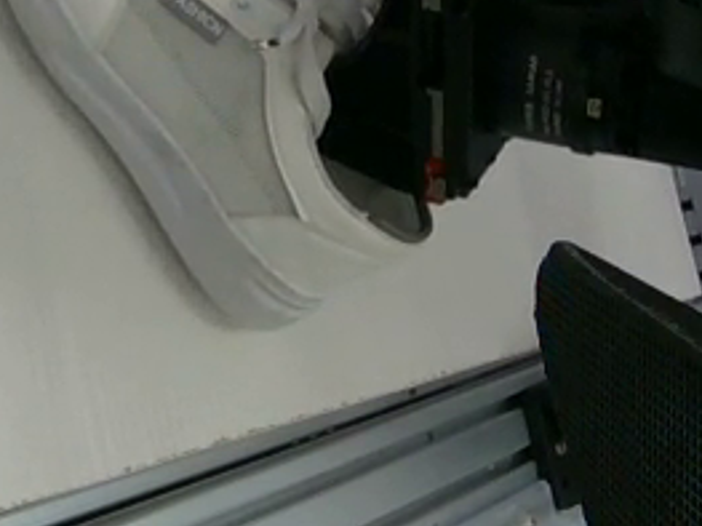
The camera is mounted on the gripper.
In this image, the depth of the surface at (569, 300) is roughly 14.3 cm.
The z-distance from the camera to the surface at (22, 220) is 38.7 cm.
The camera's distance to the surface at (217, 52) comes out to 39.8 cm.
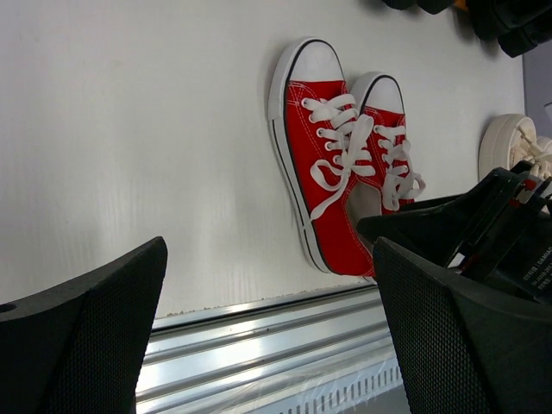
In this image, the depth of the surface at (152, 169) is roughly 29.1 cm.
The z-distance from the camera to the surface at (125, 267) is 10.8 cm.
The camera's distance to the surface at (222, 388) comes out to 31.8 cm.
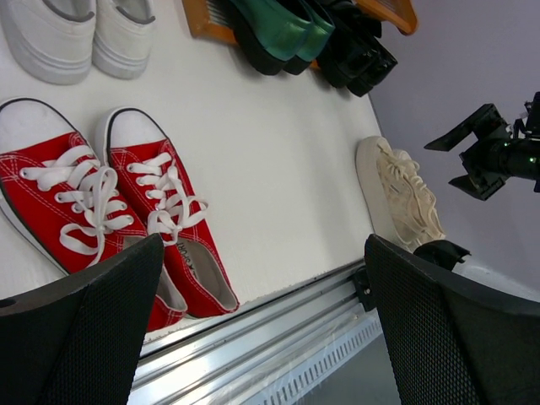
In this image, the depth of the surface at (456, 105) is roughly 79.1 cm.
The z-distance from the camera to the surface at (526, 220) is 72.8 cm.
The camera's distance to the surface at (256, 46) comes out to 50.1 cm.
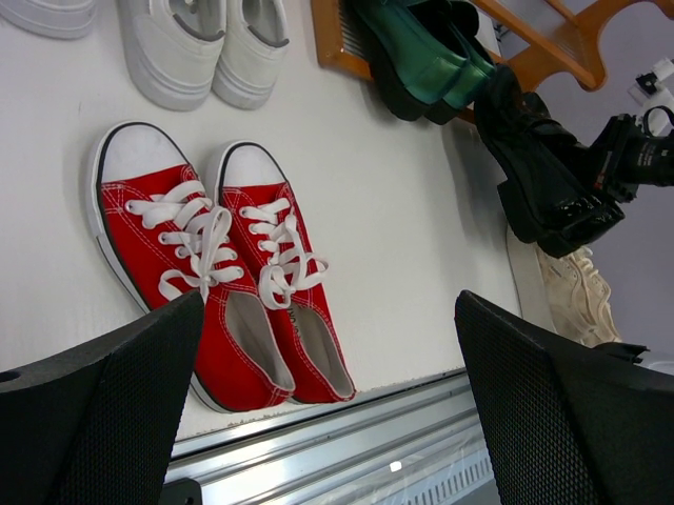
In this image, the depth of the surface at (531, 329) is roughly 10.6 cm.
The z-distance from the camera to the surface at (602, 188) is 49.9 cm.
The camera's distance to the surface at (523, 108) comes out to 57.9 cm.
